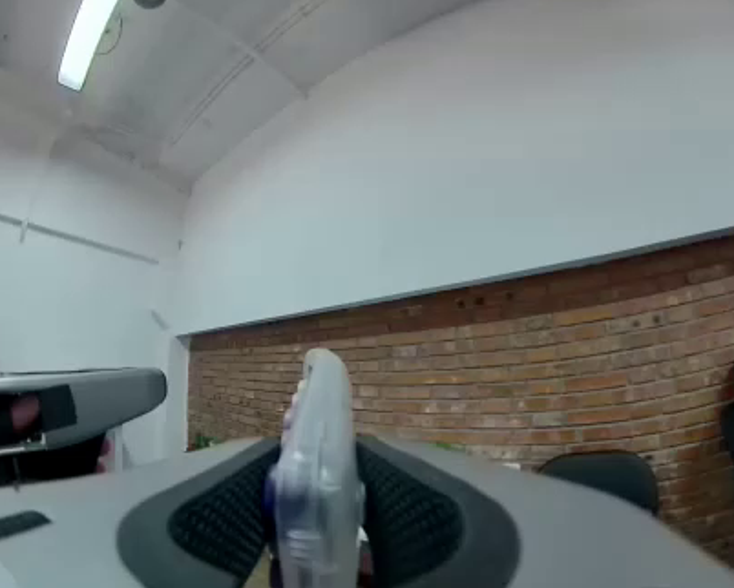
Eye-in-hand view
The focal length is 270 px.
> Compute the depth of the spot at (x=455, y=442) in camera coordinates.
Options: 6.4 ft | 1.7 ft | 3.3 ft | 12.5 ft
3.3 ft
> What's the camera-distance offset of the spot at (x=391, y=315) beyond the calculator located at (x=316, y=504)?
Options: 7.1 ft | 3.9 ft
3.9 ft
> Distance of the spot at (x=391, y=315) relative to the calculator located at (x=316, y=504)?
Options: 3.9 ft | 2.5 ft | 6.0 ft | 9.3 ft
3.9 ft
> which is nearer, the spot at (x=185, y=282) or the spot at (x=384, y=260)
Options: the spot at (x=185, y=282) | the spot at (x=384, y=260)
the spot at (x=384, y=260)
> In this picture, how far from the camera is the spot at (x=252, y=327)?
Options: 8.6 ft | 19.9 ft | 13.1 ft | 5.7 ft
5.7 ft
